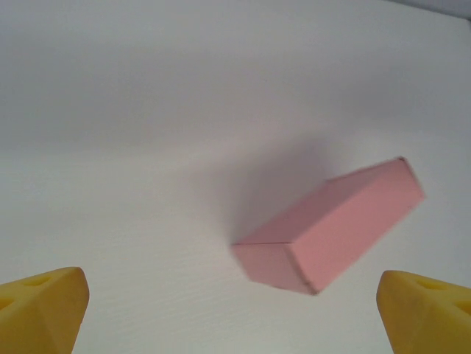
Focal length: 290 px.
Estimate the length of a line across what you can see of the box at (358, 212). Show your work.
Actual size ≈ 18.0 cm
Opposite edges: (257, 281), (414, 175)
Apparent size = √((414 - 257)² + (281 - 175)²) = 189 px
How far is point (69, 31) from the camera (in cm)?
28.4
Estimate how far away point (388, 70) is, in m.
0.466
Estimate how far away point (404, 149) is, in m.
0.434
